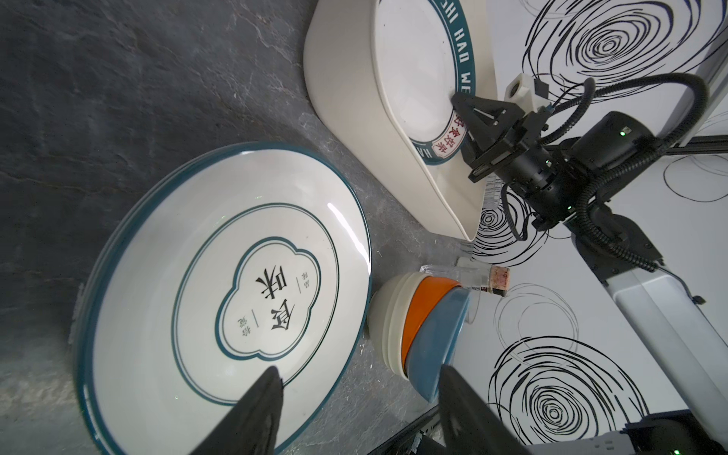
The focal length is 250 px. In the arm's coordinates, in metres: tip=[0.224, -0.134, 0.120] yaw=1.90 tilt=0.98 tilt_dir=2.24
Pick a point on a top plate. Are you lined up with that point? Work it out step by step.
Top plate: pixel (231, 278)
Where the gripper would land if it went straight down: (217, 302)
Error right in the picture ≈ 0.010 m
Error up in the picture ≈ 0.011 m
Picture right, in the arm's axes = (cos(yaw), sin(yaw)) = (cos(1.90), sin(1.90)) = (-0.323, 0.946)
Picture up, in the arm's axes = (-sin(yaw), cos(yaw)) = (-0.946, -0.323)
Move = error right * picture right + error up * picture up = 0.010 * (-0.323, 0.946) + 0.011 * (-0.946, -0.323) = (-0.014, 0.006) m
Goal = tip + move = (0.224, -0.134) + (-0.014, 0.006) = (0.210, -0.128) m
Distance to move = sqrt((-0.014)^2 + 0.006^2) = 0.015 m
Lined up (within 0.02 m)? 0.015 < 0.02, so yes
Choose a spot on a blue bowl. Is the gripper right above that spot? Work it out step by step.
Blue bowl: pixel (433, 345)
Where the gripper would land if it went straight down: (217, 302)
Error right in the picture ≈ 0.147 m
Error up in the picture ≈ -0.073 m
Picture right, in the arm's axes = (cos(yaw), sin(yaw)) = (cos(1.90), sin(1.90)) = (-0.323, 0.946)
Picture up, in the arm's axes = (-sin(yaw), cos(yaw)) = (-0.946, -0.323)
Move = error right * picture right + error up * picture up = 0.147 * (-0.323, 0.946) + (-0.073) * (-0.946, -0.323) = (0.022, 0.163) m
Goal = tip + move = (0.224, -0.134) + (0.022, 0.163) = (0.246, 0.029) m
Distance to move = sqrt(0.022^2 + 0.163^2) = 0.164 m
Lined up (within 0.02 m)? 0.164 >= 0.02, so no
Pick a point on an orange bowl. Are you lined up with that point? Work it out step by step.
Orange bowl: pixel (436, 286)
Where the gripper would land if it went straight down: (217, 302)
Error right in the picture ≈ 0.189 m
Error up in the picture ≈ -0.036 m (measured in the arm's xy plane; from this camera angle, the point appears above the landing spot)
Picture right, in the arm's axes = (cos(yaw), sin(yaw)) = (cos(1.90), sin(1.90)) = (-0.323, 0.946)
Picture up, in the arm's axes = (-sin(yaw), cos(yaw)) = (-0.946, -0.323)
Move = error right * picture right + error up * picture up = 0.189 * (-0.323, 0.946) + (-0.036) * (-0.946, -0.323) = (-0.027, 0.190) m
Goal = tip + move = (0.224, -0.134) + (-0.027, 0.190) = (0.197, 0.056) m
Distance to move = sqrt((-0.027)^2 + 0.190^2) = 0.192 m
Lined up (within 0.02 m)? 0.192 >= 0.02, so no
